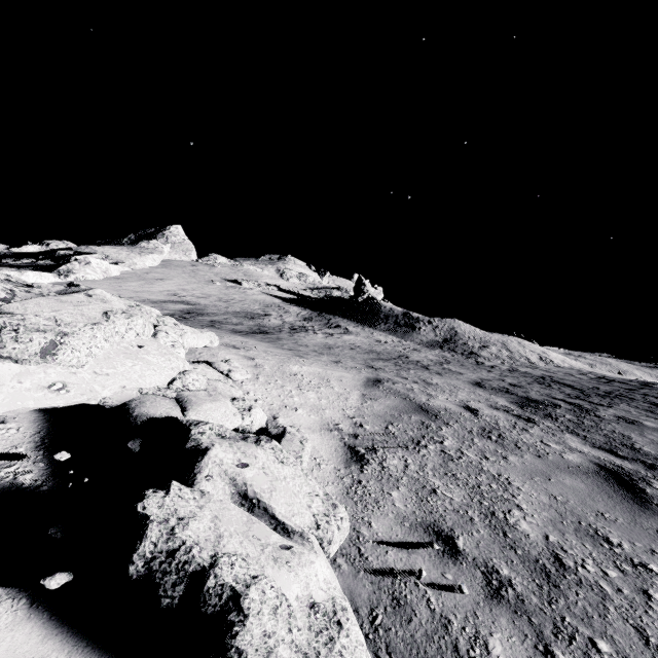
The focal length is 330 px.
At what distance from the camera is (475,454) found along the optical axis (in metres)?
4.06

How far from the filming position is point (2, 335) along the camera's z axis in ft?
7.02

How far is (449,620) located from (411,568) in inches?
14.5

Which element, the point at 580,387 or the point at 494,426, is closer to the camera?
the point at 494,426

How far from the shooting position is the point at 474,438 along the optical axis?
15.0 ft

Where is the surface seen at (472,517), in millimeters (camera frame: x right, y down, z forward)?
(1235, 1624, 2832)

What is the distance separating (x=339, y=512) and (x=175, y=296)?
26.3m

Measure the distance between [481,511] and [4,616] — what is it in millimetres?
3160

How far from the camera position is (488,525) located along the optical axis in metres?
2.75

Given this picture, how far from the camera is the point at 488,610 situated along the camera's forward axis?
6.47 ft

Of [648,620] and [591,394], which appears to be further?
[591,394]

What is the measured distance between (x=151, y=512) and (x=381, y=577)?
4.90 ft

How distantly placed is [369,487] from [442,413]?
2.81 metres

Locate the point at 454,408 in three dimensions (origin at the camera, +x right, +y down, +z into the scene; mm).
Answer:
(2257, 1428, 5895)

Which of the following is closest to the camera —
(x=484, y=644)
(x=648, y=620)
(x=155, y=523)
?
(x=155, y=523)

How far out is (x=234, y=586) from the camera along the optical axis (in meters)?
1.40

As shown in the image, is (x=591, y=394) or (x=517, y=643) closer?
(x=517, y=643)

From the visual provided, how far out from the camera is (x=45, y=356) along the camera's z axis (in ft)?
7.51

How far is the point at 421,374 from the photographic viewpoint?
31.6ft

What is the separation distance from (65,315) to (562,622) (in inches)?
159

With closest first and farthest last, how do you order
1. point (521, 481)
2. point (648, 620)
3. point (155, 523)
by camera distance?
point (155, 523) < point (648, 620) < point (521, 481)

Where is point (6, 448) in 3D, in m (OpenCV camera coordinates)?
(-2.12, 0.79, 2.17)

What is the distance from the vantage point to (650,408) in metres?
8.70
